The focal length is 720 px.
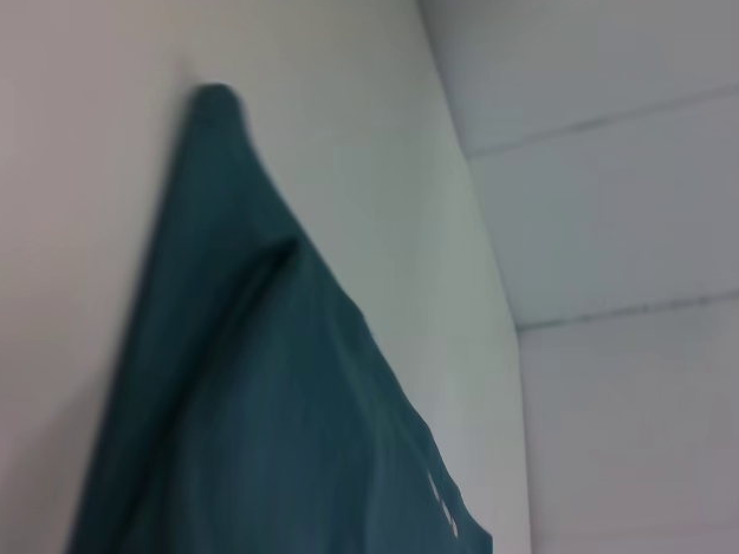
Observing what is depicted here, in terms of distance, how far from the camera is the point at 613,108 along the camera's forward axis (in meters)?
0.94

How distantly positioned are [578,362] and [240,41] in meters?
0.92

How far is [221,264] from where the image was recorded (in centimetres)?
28.8

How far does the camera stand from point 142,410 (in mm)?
221

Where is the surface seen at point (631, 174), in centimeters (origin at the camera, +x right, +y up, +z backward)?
(35.9, 14.1, -99.9)

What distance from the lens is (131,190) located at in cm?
24.4

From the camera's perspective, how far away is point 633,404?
1065 millimetres

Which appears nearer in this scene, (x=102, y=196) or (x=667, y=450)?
(x=102, y=196)

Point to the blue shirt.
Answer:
(266, 409)

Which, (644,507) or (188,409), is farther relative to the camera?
(644,507)

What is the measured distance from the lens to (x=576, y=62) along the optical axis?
35.48 inches

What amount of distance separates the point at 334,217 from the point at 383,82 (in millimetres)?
238

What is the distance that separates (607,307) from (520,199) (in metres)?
0.26

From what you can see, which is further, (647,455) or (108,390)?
(647,455)

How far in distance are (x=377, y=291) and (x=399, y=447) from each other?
0.352 feet

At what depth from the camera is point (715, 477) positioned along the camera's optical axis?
94.7 centimetres

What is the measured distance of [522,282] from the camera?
3.820 ft

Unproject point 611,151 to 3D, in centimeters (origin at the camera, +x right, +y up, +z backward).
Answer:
(32.6, 16.9, -98.0)
